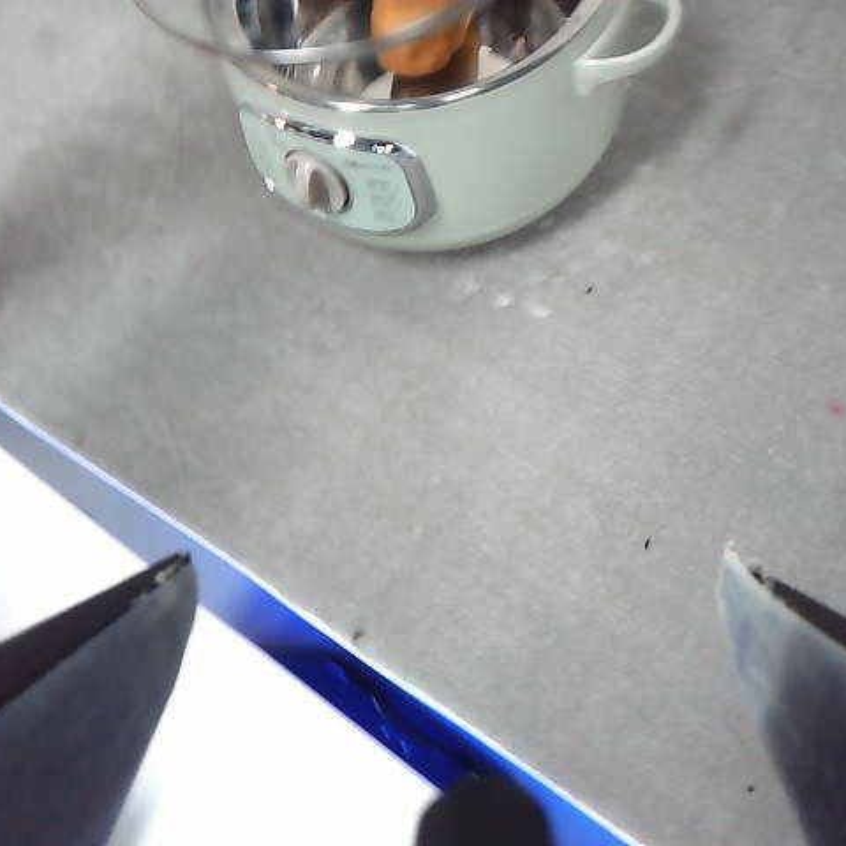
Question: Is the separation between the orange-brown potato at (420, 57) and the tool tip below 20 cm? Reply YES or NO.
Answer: NO.

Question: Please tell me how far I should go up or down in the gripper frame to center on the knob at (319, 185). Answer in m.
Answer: For the arm to point straight at the knob at (319, 185), its up/down shift in gripper coordinates is 0.03 m up.

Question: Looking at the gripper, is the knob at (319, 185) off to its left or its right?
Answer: Looks like left.

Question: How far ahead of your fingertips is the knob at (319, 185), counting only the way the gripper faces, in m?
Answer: 0.34 m from the fingertips.

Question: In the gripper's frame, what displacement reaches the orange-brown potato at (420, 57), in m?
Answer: Move the gripper 0.03 m left, 0.10 m up and 0.41 m forward.

